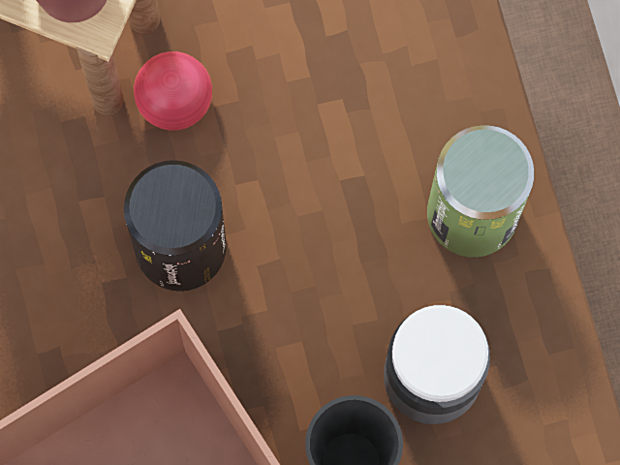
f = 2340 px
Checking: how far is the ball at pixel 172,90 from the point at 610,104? About 3.7 feet
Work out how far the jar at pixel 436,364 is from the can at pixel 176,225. About 0.6 feet
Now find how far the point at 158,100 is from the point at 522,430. About 1.1 feet
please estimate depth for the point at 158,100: About 5.4 feet
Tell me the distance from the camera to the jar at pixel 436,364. About 5.1 feet
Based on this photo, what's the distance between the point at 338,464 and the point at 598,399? About 0.6 feet
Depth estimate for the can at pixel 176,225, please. About 5.1 feet
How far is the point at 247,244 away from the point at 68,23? About 0.7 feet
